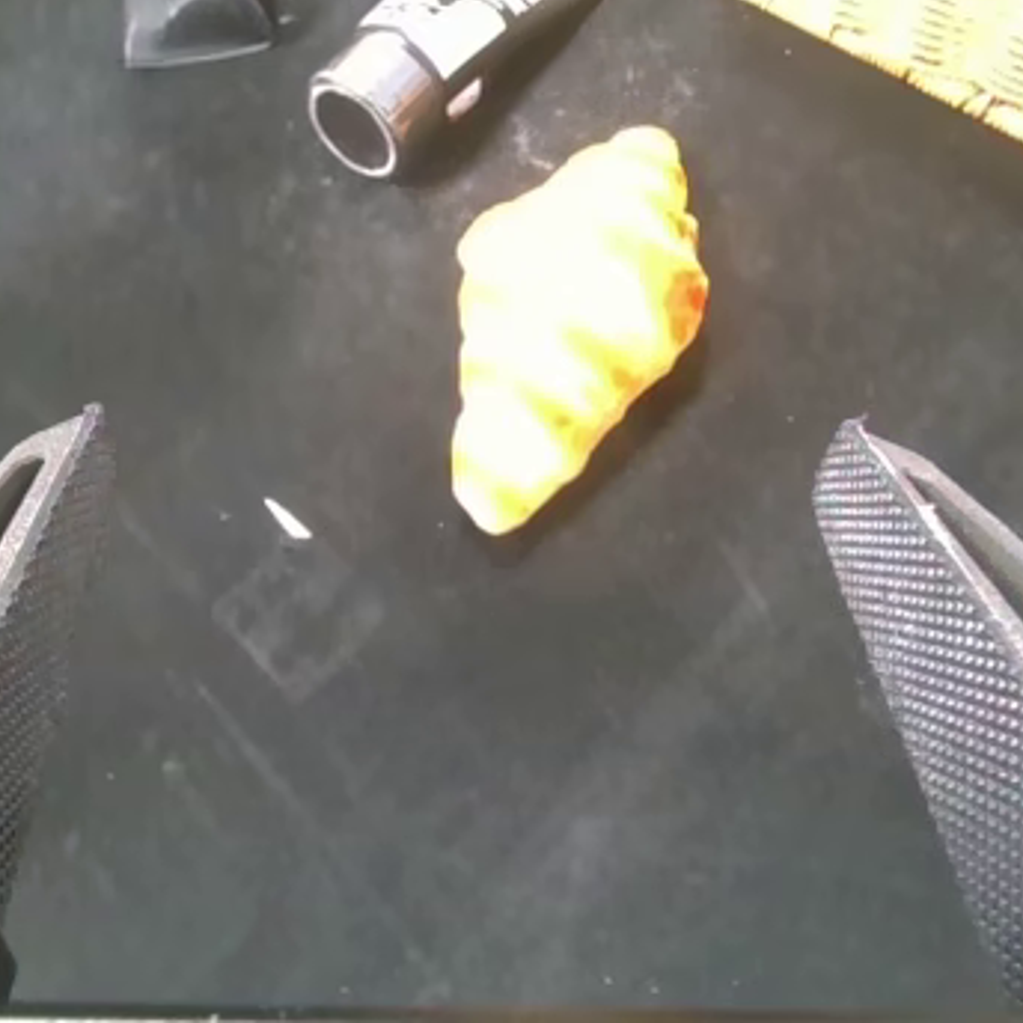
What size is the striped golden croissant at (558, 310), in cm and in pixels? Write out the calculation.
Physical span ≈ 12.1 cm
Endpoints: (456, 427), (682, 170)
Span in pixels = √((682 - 456)² + (427 - 170)²) = 342 px
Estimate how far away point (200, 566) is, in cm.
35.6
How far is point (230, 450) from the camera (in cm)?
36.8
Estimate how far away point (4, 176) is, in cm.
44.0
